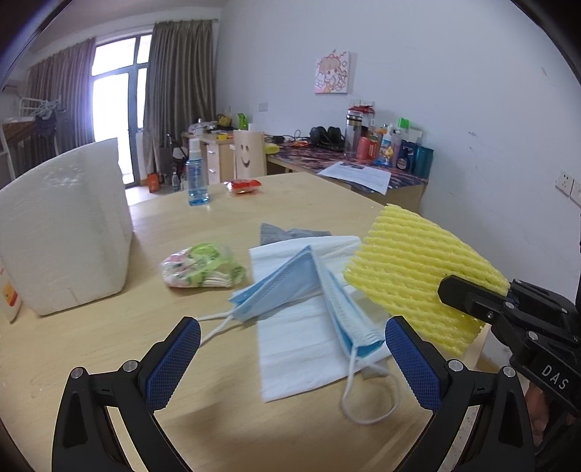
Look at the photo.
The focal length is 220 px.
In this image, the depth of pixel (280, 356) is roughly 15.7 centimetres.
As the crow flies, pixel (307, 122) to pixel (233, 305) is 155.7 centimetres.
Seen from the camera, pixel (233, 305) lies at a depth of 20.4 centimetres.
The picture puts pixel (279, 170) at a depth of 94.6 centimetres.
